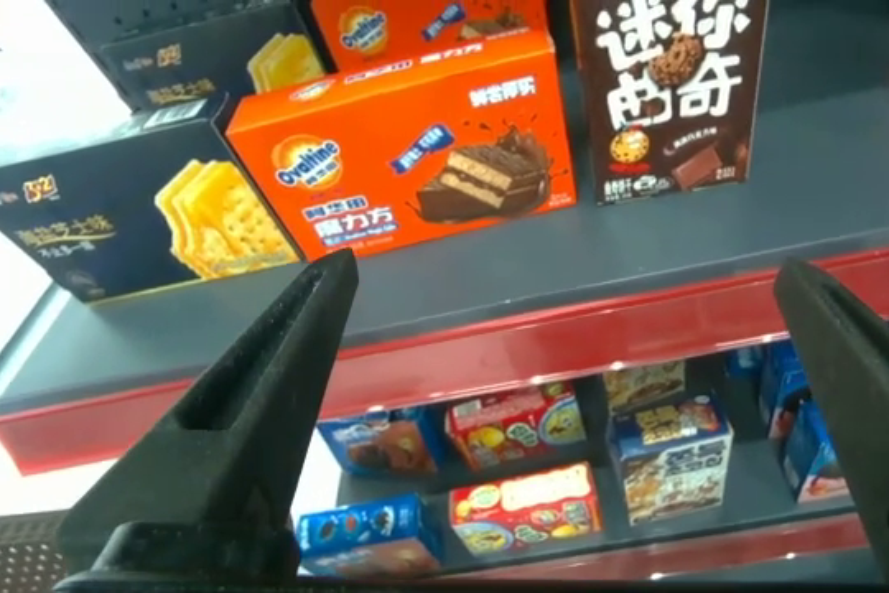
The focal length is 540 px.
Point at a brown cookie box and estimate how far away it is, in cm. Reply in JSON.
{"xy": [672, 91], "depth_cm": 27.9}
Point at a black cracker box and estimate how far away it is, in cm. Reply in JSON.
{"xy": [130, 214], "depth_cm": 32.1}
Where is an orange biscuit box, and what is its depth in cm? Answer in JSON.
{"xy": [409, 157], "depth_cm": 29.5}
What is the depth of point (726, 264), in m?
0.28
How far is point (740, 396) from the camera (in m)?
0.67
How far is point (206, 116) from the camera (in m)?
0.28
